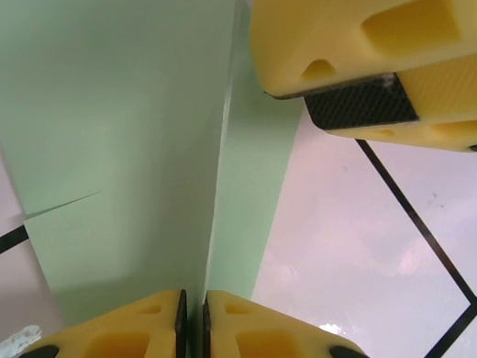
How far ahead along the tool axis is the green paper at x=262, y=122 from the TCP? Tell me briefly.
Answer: About 0.052 meters, forward only.
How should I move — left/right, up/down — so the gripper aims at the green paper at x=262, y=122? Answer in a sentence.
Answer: Jog 0.024 meters right and 0.033 meters up.
